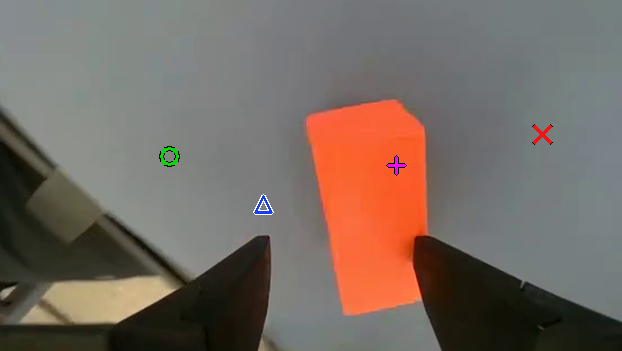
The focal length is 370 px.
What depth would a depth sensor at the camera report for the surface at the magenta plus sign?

roughly 3.9 inches

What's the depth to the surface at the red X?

roughly 4.6 inches

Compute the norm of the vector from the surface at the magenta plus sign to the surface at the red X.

roughly 2.2 inches

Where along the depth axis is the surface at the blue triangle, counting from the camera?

roughly 6.0 inches

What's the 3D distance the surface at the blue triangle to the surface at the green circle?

roughly 1.7 inches

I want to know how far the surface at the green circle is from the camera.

roughly 5.8 inches

